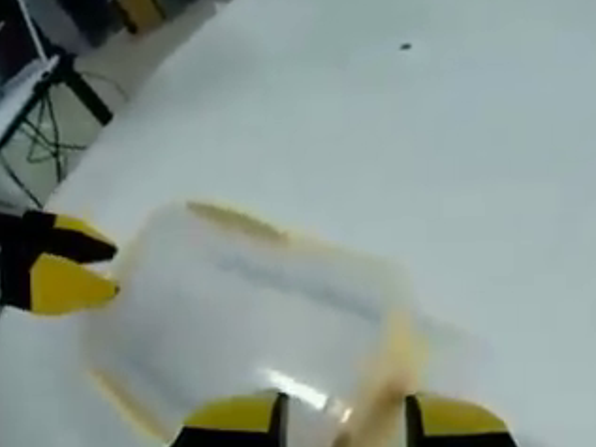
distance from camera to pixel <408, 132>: 0.282m
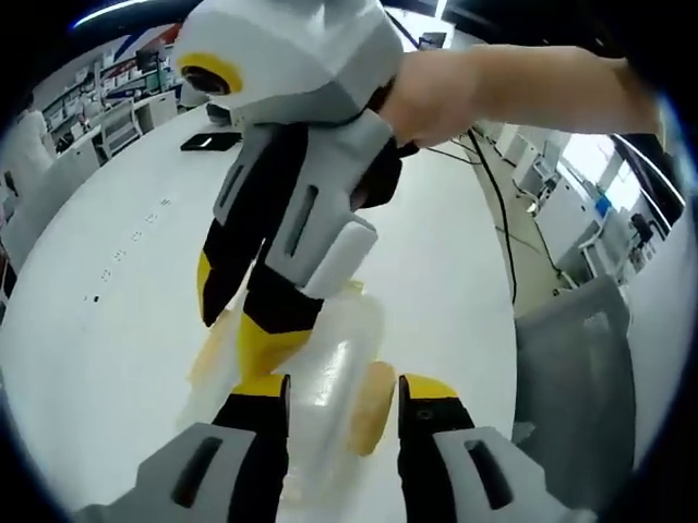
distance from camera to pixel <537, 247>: 1.809m
